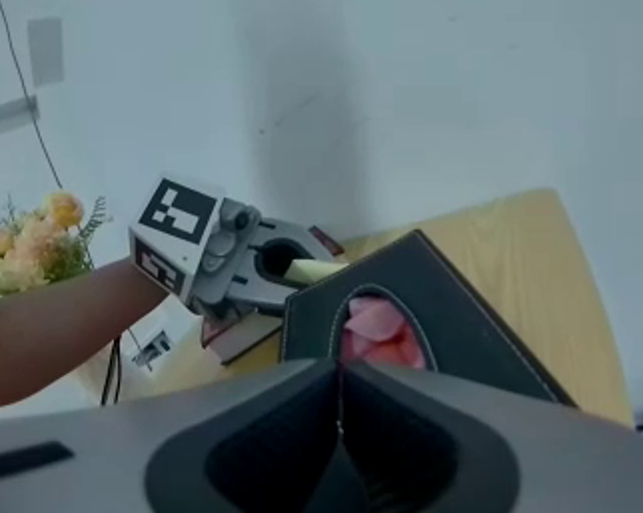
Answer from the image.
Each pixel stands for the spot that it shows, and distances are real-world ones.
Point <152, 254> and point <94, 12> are 75.0cm apart.
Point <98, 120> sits 67.7cm from the camera.
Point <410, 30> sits 28.9cm from the camera.
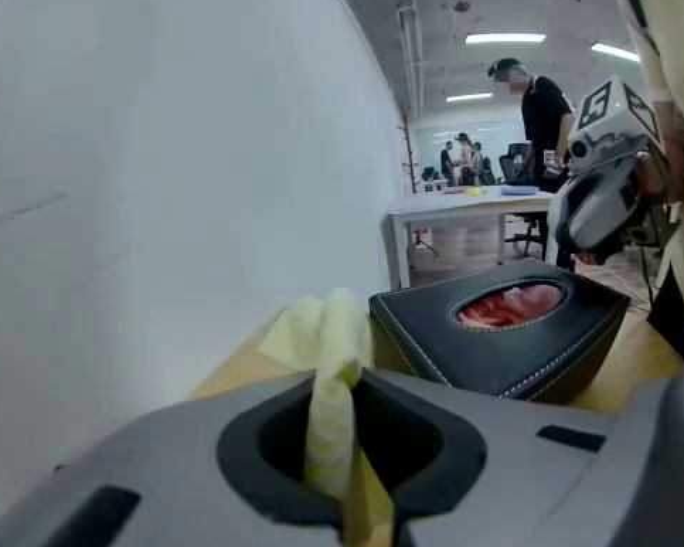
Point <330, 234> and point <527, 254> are 241.0cm apart.
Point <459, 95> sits 326.7cm from the camera.
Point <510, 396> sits 7.1cm from the camera.
